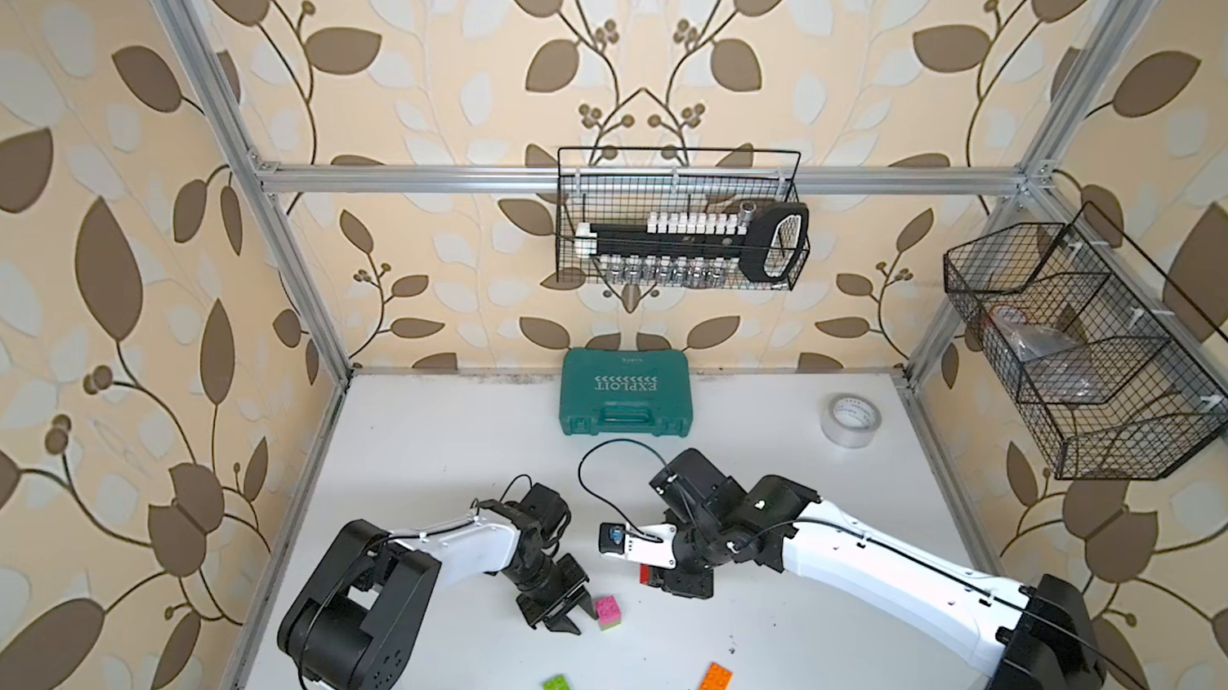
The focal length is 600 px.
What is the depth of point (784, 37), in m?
0.794
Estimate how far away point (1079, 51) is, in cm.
80.8
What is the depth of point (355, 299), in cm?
113.8
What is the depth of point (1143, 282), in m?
0.753
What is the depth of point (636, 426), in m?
1.115
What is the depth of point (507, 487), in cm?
82.3
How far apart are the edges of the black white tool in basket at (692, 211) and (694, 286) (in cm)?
11.2
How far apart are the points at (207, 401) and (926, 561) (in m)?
0.913
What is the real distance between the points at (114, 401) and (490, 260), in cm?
57.8
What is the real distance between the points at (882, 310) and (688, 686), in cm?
78.3
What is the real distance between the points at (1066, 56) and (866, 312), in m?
0.449
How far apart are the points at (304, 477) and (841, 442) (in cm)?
101.1
